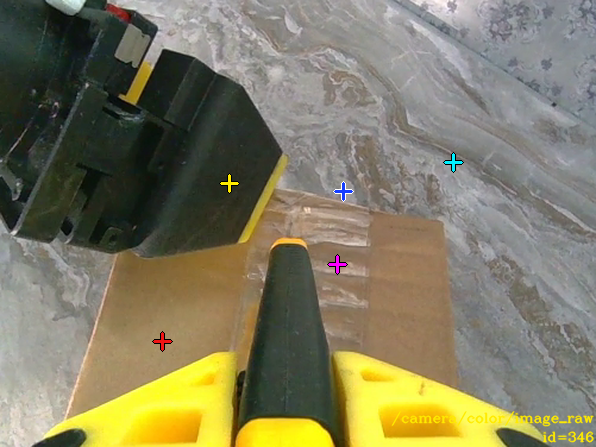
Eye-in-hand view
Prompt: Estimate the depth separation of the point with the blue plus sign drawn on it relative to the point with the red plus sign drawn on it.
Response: 22.5 cm

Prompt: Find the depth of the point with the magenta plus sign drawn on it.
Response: 19.0 cm

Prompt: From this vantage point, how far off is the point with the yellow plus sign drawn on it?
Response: 14.6 cm

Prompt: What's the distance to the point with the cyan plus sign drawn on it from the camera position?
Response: 42.6 cm

